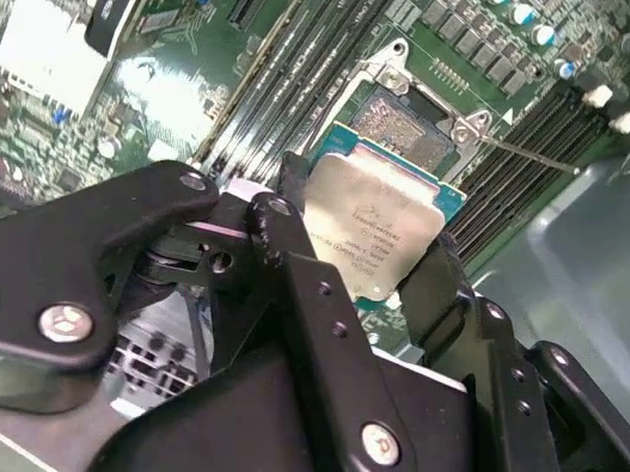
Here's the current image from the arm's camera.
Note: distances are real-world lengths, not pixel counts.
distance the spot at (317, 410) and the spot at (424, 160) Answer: 8.0 in.
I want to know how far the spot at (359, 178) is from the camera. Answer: 5.2 in.
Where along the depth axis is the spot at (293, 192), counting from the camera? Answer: 4.9 in.
